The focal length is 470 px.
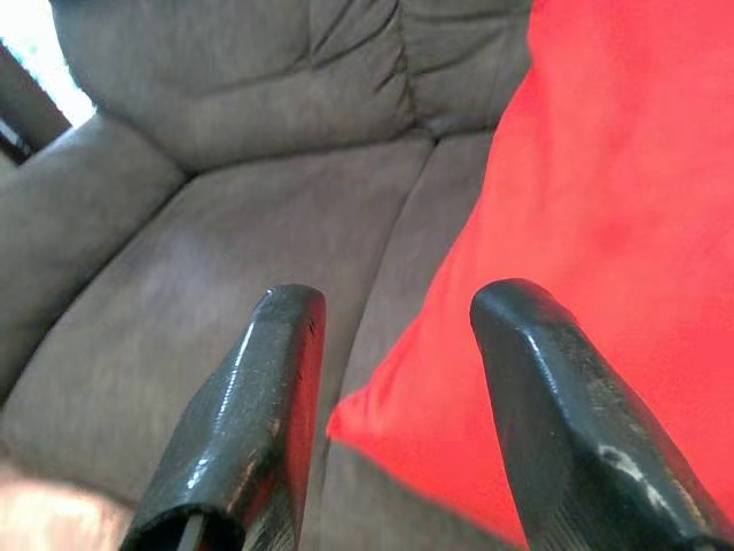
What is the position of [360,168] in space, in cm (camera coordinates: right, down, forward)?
(-1.4, -14.8, 64.8)

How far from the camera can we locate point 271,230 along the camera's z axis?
1.944 feet

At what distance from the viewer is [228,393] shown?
62mm

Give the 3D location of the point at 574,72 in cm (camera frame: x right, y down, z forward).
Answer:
(15.8, -15.6, 35.8)

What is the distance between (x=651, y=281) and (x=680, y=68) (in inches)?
7.70

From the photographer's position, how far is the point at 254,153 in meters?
0.79

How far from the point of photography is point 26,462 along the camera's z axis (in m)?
0.60

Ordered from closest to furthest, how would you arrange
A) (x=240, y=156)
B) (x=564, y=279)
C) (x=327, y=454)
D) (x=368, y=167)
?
1. (x=564, y=279)
2. (x=327, y=454)
3. (x=368, y=167)
4. (x=240, y=156)

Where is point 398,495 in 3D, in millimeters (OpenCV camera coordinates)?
(21, 170, 356)

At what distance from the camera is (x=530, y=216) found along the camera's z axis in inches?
11.45

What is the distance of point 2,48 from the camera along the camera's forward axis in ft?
4.16

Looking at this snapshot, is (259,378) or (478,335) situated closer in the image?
(259,378)

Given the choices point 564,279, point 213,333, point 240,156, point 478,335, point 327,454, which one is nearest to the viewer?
point 478,335

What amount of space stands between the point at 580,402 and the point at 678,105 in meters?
0.33

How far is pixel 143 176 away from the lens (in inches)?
33.08

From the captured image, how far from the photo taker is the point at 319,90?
681mm

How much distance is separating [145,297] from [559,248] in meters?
0.51

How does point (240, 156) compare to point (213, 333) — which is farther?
point (240, 156)

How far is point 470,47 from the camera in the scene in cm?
58.1

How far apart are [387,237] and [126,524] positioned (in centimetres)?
49.1

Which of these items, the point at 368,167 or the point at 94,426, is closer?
the point at 94,426

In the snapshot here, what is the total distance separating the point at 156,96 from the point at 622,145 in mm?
780

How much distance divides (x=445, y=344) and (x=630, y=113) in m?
0.20
